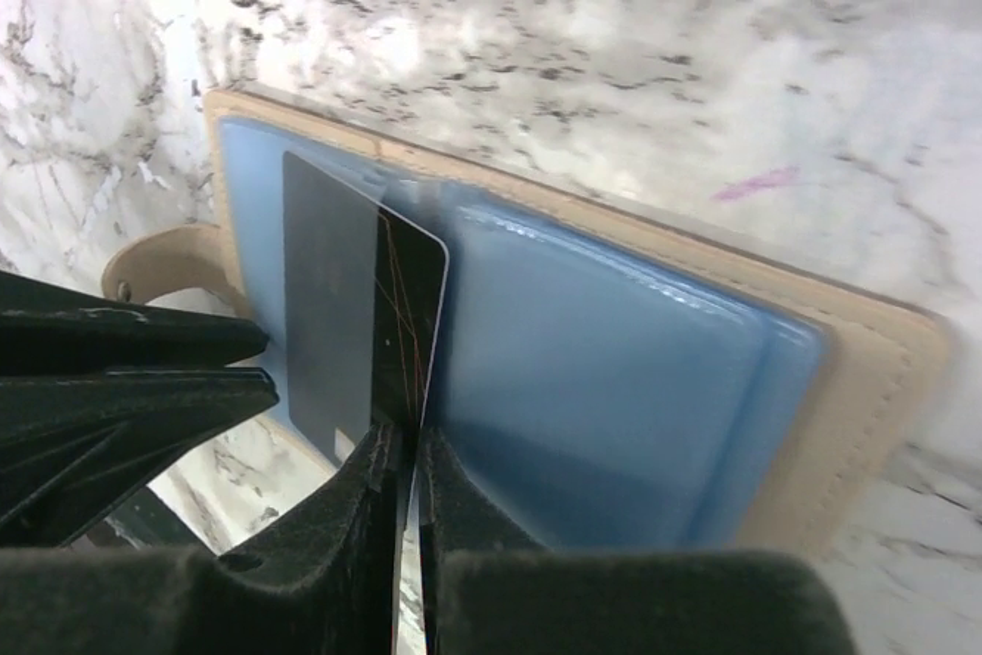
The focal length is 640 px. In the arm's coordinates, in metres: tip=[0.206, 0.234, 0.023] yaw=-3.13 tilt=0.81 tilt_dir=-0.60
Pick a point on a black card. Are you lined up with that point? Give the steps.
Black card: pixel (366, 261)
Going straight down, the gripper lands at: (442, 419)
Gap right in the picture ≈ -0.017 m
Gap up in the picture ≈ 0.038 m
Picture right, in the arm's axes = (cos(yaw), sin(yaw)) = (cos(-3.13), sin(-3.13)) = (-1.000, -0.012)
Picture up, in the arm's axes = (-sin(yaw), cos(yaw)) = (0.012, -1.000)
Move = gap right * picture right + gap up * picture up = -0.017 * (-1.000, -0.012) + 0.038 * (0.012, -1.000) = (0.017, -0.038) m
New position = tip + move = (0.206, 0.234) + (0.017, -0.038) = (0.223, 0.196) m
Length of the move = sqrt(0.017^2 + (-0.038)^2) = 0.042 m
Lined up (within 0.02 m)? 0.042 >= 0.02, so no
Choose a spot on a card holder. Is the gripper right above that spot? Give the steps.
Card holder: pixel (678, 387)
Going straight down, the gripper lands at: (442, 419)
Gap right in the picture ≈ 0.056 m
Gap up in the picture ≈ 0.029 m
Picture right, in the arm's axes = (cos(yaw), sin(yaw)) = (cos(-3.13), sin(-3.13)) = (-1.000, -0.012)
Picture up, in the arm's axes = (-sin(yaw), cos(yaw)) = (0.012, -1.000)
Move = gap right * picture right + gap up * picture up = 0.056 * (-1.000, -0.012) + 0.029 * (0.012, -1.000) = (-0.056, -0.030) m
New position = tip + move = (0.206, 0.234) + (-0.056, -0.030) = (0.150, 0.204) m
Length of the move = sqrt((-0.056)^2 + (-0.030)^2) = 0.064 m
Lined up (within 0.02 m)? 0.064 >= 0.02, so no
